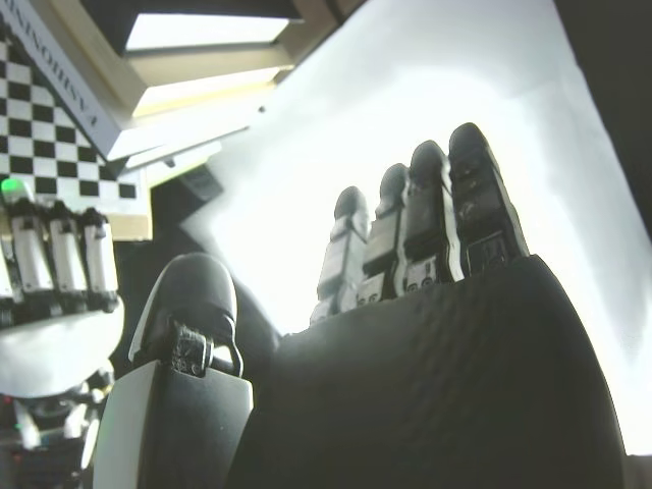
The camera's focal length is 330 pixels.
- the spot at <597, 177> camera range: 37 cm.
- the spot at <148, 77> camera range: 21 cm.
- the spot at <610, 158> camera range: 35 cm.
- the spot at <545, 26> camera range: 31 cm.
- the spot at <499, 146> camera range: 39 cm.
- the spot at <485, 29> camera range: 33 cm.
